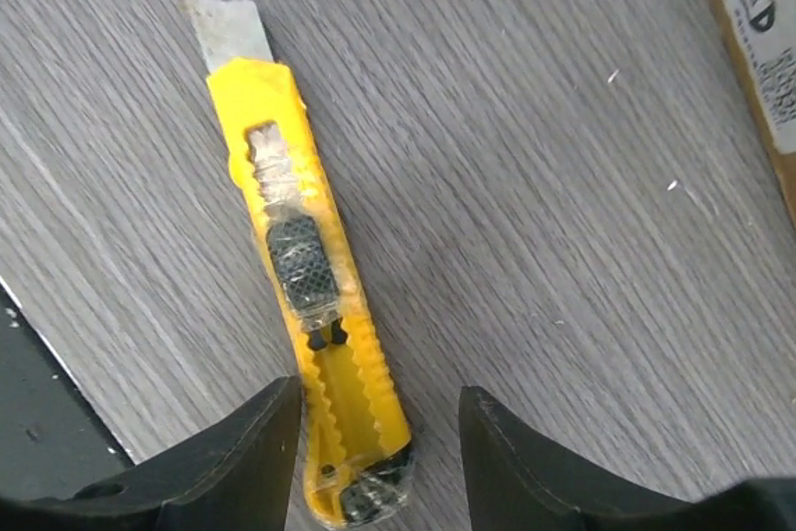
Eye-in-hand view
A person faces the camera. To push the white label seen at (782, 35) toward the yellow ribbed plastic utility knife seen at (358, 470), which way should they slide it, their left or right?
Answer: right
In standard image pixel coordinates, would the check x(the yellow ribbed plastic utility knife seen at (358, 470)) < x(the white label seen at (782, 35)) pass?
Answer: yes
